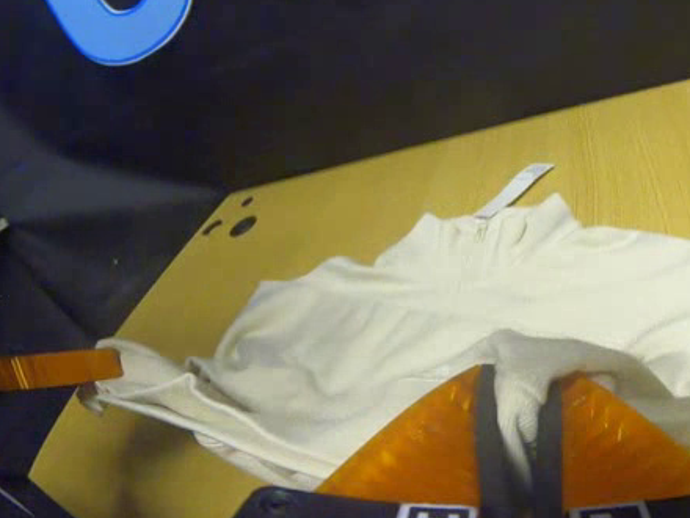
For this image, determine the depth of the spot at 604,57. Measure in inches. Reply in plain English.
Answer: From the viewpoint of this photo, the spot at 604,57 is 20.6 in away.
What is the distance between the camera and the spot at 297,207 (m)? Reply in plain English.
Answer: From the lens, the spot at 297,207 is about 0.764 m away.
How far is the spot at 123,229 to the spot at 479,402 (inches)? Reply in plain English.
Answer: The real-world distance between the spot at 123,229 and the spot at 479,402 is approximately 33.9 in.
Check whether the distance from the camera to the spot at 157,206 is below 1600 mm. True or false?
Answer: True.
